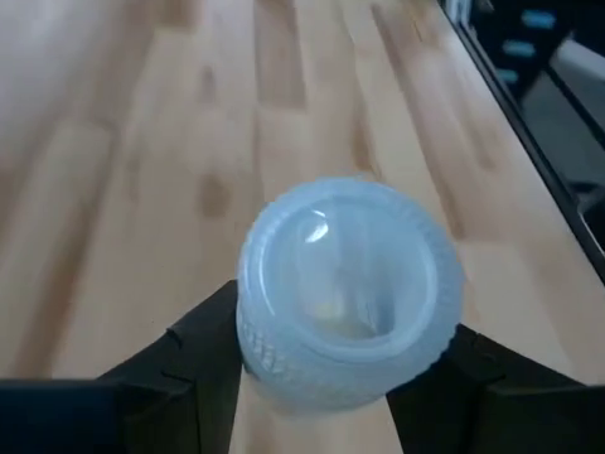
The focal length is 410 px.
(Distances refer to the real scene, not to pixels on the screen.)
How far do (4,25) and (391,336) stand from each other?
413 millimetres

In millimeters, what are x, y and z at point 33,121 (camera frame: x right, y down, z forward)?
(-182, -71, 264)

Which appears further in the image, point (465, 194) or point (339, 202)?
point (465, 194)

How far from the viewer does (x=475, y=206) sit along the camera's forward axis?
0.293m

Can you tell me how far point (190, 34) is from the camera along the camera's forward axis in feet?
1.201

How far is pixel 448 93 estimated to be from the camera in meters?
0.380

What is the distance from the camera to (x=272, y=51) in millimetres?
372

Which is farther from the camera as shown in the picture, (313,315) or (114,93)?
(114,93)

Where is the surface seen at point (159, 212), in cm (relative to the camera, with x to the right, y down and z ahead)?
(-8.5, -0.9, 23.9)

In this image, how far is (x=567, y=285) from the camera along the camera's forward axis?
10.39 inches

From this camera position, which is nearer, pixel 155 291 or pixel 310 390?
pixel 310 390

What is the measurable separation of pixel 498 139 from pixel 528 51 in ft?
1.228

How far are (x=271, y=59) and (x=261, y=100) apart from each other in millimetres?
62

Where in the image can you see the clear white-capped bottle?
[348,293]

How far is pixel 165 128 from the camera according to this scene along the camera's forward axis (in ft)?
0.931

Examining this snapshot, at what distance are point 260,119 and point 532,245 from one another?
0.210 metres

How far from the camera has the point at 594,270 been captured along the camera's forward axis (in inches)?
10.88

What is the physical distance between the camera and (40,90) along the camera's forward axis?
0.284 meters
